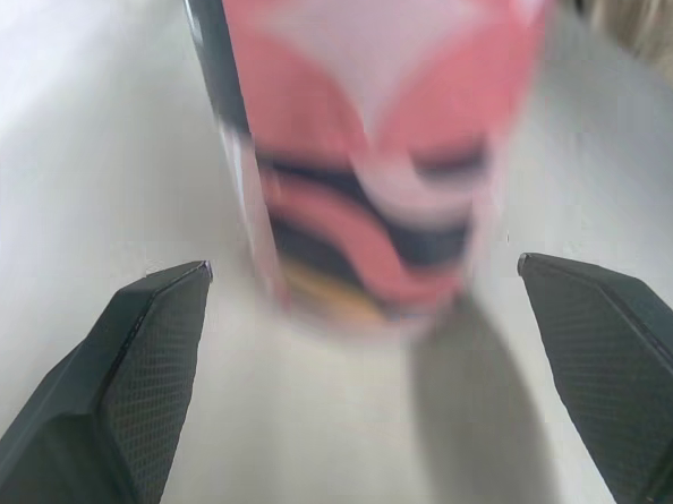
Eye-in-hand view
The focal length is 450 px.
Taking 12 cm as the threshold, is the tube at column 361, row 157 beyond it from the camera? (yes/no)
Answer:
No
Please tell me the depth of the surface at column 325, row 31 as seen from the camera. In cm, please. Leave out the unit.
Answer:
6.3
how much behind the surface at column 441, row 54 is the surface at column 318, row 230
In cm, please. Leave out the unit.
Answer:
2.3
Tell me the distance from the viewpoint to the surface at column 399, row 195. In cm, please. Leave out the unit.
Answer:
8.0
